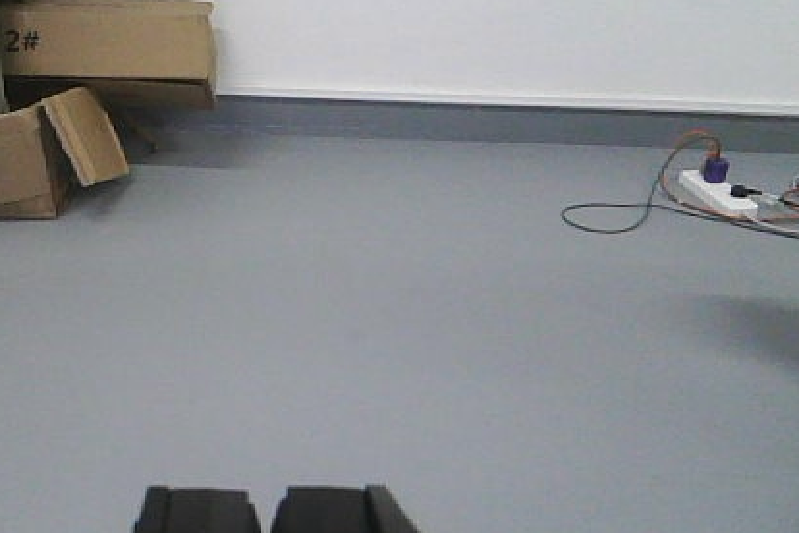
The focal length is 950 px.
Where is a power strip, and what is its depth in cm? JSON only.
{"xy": [705, 194], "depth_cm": 228.7}
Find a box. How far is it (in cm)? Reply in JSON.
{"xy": [143, 53], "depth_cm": 222.6}
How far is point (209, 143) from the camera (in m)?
2.568
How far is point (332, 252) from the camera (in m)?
2.067
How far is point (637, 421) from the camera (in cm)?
158.0
